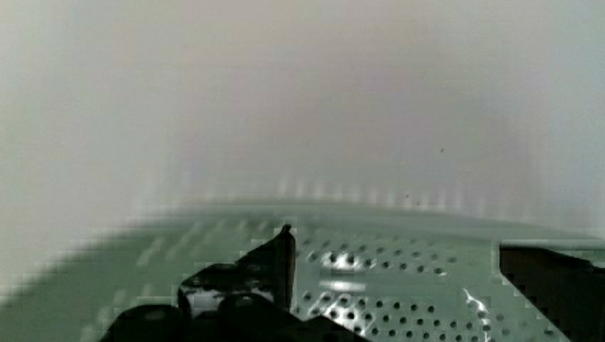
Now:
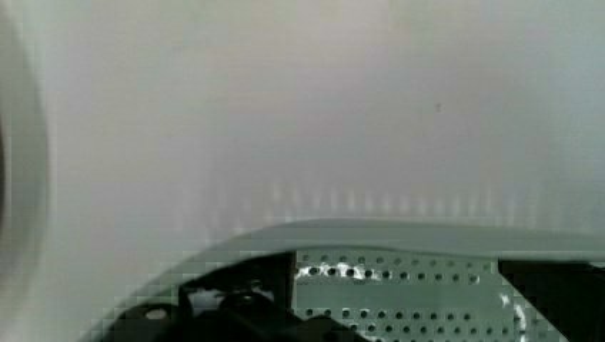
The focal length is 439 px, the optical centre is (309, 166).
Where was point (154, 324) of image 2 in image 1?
on the gripper
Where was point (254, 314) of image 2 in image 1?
on the gripper
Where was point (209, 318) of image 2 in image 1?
on the gripper
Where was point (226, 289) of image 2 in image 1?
on the gripper
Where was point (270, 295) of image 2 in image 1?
on the gripper
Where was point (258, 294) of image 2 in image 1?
on the gripper
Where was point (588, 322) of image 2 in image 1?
on the gripper
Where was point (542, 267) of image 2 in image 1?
on the gripper
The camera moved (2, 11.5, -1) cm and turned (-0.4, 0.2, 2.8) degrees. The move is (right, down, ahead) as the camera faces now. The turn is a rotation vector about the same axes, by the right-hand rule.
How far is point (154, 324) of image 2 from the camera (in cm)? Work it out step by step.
Same point in image 1: it moves with the camera, so can't triangulate
Depth ≈ 9.4 cm
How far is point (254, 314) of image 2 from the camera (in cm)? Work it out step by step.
Same point in image 1: it moves with the camera, so can't triangulate
Depth ≈ 9.8 cm
